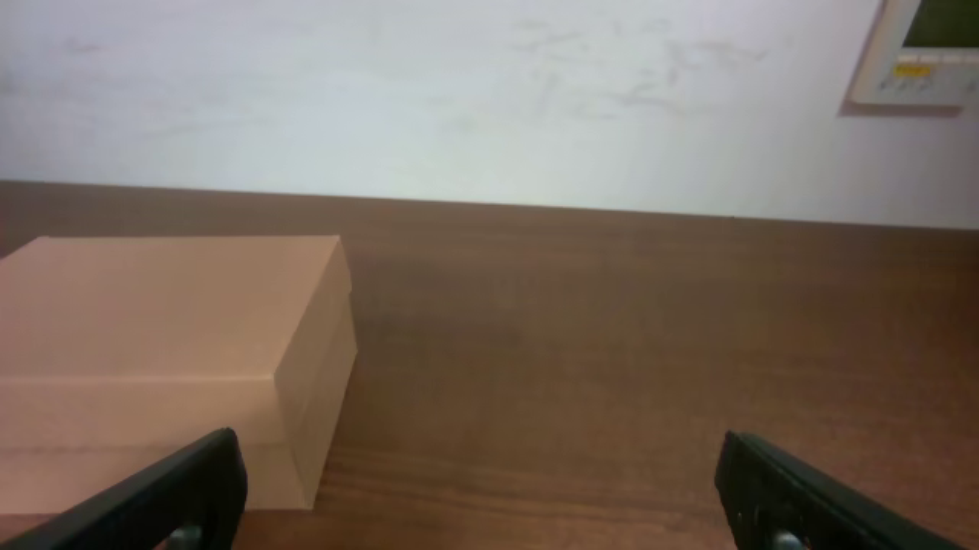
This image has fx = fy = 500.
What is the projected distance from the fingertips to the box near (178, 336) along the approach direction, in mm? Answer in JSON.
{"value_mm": 127}

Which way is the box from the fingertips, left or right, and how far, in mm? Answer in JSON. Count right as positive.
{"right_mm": -146}

